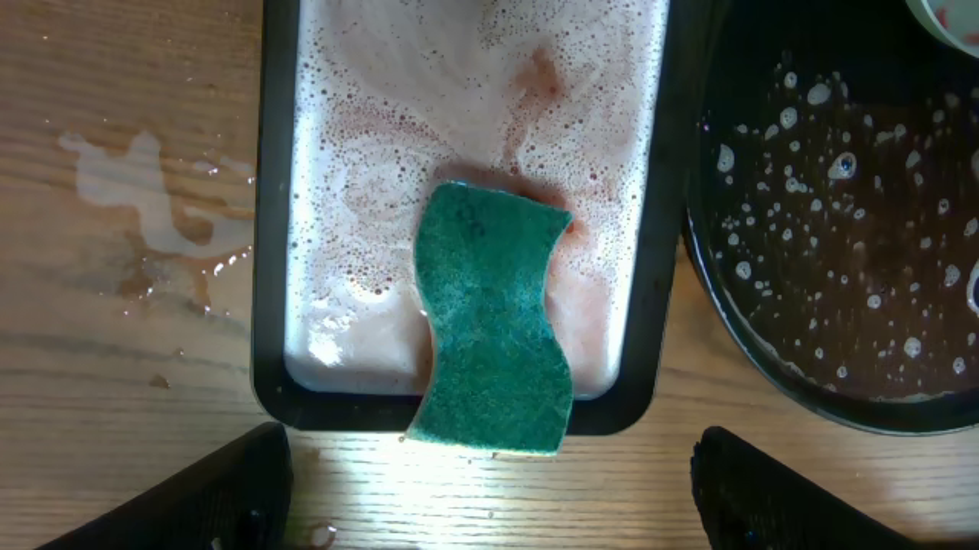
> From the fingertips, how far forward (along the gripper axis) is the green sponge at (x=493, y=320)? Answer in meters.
about 0.124 m
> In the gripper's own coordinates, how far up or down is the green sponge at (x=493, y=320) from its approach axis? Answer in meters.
down 0.046 m
